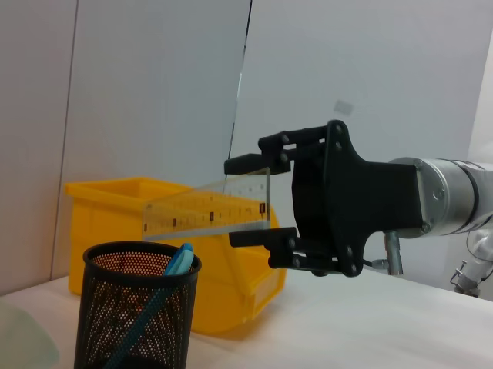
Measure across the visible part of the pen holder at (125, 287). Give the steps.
Physical size: about 7.6 cm
Edges: (81, 302), (192, 312)
Apparent size = sqrt((192 - 81)^2 + (312 - 302)^2) = 111 px
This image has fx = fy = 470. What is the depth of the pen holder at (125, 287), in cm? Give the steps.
Distance from the camera = focal length * physical size / apparent size = 470 * 7.6 / 111 = 32.2 cm
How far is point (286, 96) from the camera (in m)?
0.85
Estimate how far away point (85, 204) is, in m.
0.49
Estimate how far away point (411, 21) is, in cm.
77.2
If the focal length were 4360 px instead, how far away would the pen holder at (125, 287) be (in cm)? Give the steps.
Distance from the camera = focal length * physical size / apparent size = 4360 * 7.6 / 111 = 298.5 cm
